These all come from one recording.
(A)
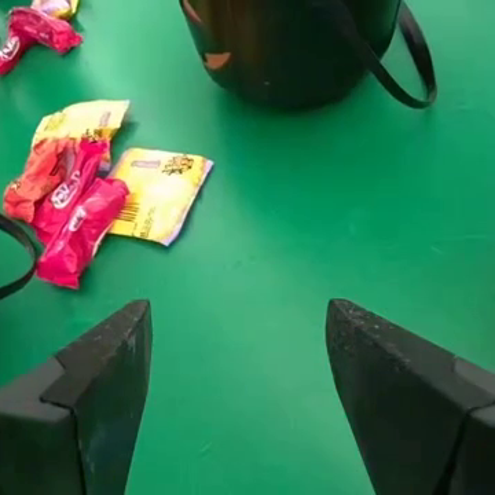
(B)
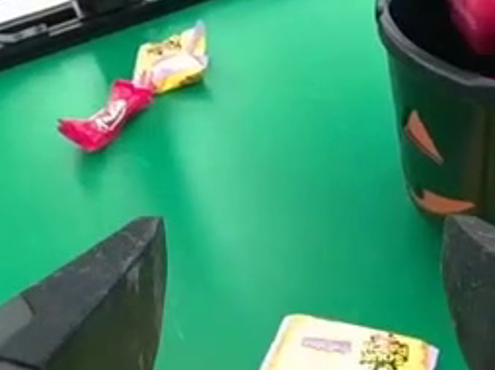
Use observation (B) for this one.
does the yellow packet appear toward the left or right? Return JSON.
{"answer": "left"}
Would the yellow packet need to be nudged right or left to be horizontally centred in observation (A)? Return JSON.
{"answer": "right"}
